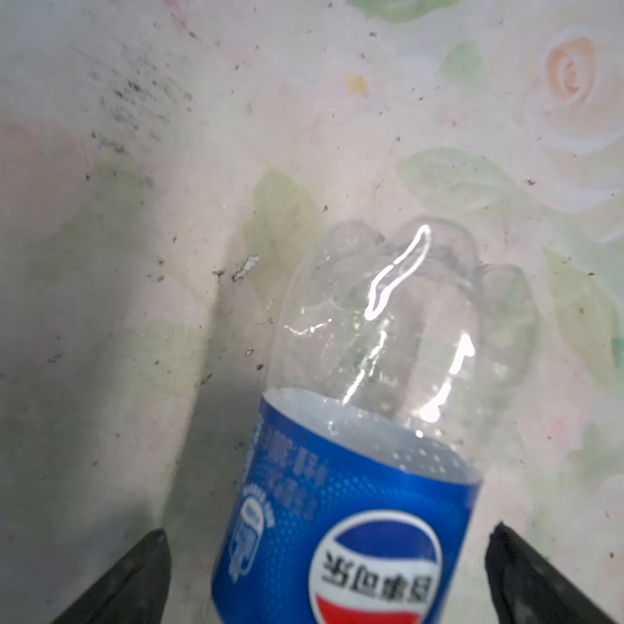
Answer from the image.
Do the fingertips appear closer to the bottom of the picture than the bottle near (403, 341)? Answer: yes
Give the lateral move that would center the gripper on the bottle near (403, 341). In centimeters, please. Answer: right 2.7 centimeters
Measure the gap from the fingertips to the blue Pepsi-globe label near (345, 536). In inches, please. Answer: 1.5 inches
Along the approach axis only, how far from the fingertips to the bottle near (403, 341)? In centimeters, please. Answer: 5.1 centimeters
